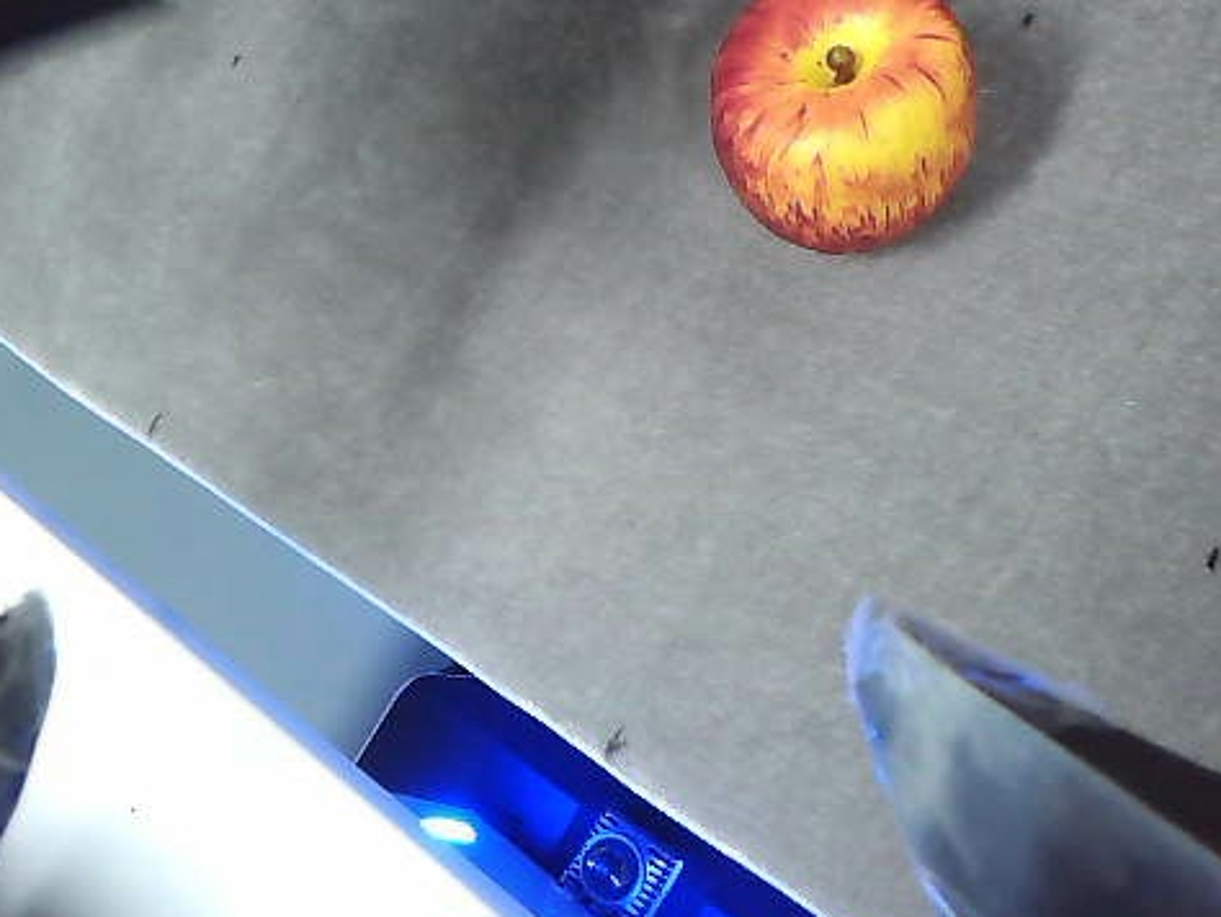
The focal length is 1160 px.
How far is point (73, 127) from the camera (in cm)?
52.0
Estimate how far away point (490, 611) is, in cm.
37.0
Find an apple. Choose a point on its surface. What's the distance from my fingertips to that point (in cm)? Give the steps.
Where the fingertips would meet: at (460, 632), depth ≈ 13.4 cm
Apple: at (843, 96), depth ≈ 29.8 cm
Ahead = object depth - fingertip depth = 29.8 - 13.4 = 16.4 cm
Right of the fingertips ≈ 9.8 cm
Down from the fingertips ≈ -10.6 cm
Total distance = sqrt(ahead^2 + right^2 + down^2) = sqrt(16.4^2 + 9.8^2 + (-10.6)^2) = 21.8 cm
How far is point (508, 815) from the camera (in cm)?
99.2
